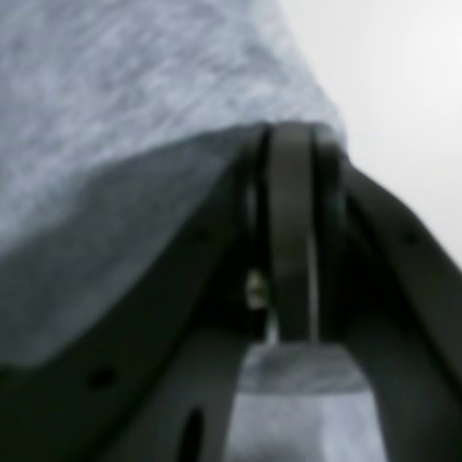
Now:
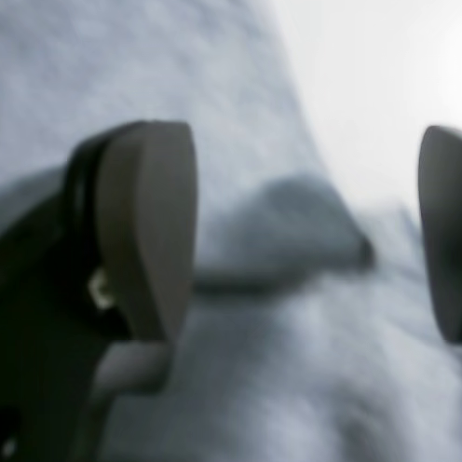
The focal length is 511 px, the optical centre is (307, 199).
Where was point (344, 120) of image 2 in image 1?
hidden
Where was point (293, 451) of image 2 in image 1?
out of view
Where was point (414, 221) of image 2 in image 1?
out of view
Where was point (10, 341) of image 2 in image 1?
on the gripper
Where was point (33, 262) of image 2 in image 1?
on the gripper
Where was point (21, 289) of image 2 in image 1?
on the gripper
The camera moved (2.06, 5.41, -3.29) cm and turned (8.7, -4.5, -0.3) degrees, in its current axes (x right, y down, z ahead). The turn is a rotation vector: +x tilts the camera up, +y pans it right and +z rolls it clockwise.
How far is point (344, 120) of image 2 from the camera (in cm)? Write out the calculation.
Same point in image 1: hidden, so can't triangulate
Depth by eye: about 15.9 cm
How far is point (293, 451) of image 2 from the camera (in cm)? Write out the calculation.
Same point in image 1: out of view, so can't triangulate
Depth by eye: about 14.9 cm
